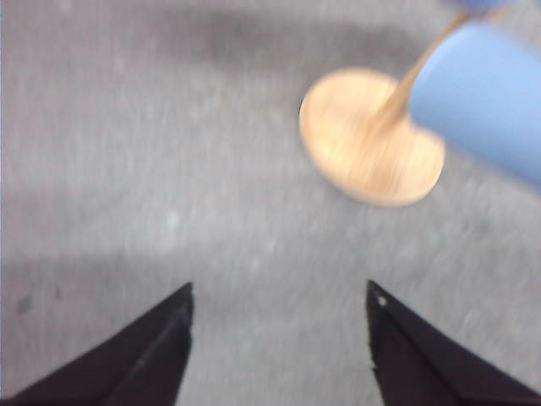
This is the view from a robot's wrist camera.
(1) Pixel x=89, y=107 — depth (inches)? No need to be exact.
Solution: 12 in
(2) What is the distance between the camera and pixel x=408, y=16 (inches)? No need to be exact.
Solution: 20 in
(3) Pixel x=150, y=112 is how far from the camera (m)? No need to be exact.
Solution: 0.33 m
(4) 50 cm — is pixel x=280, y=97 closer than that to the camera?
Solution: Yes
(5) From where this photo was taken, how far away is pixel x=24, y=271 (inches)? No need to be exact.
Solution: 10 in
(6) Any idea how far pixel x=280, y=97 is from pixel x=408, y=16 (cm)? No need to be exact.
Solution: 26 cm
